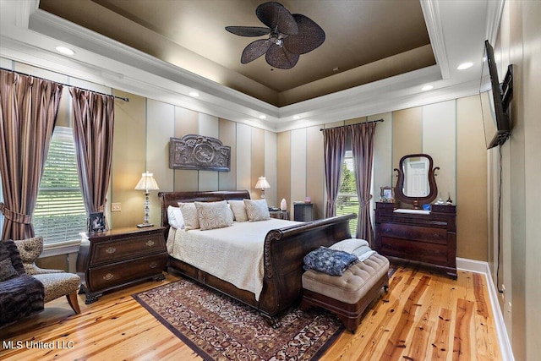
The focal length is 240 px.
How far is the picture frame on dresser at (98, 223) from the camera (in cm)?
309.0
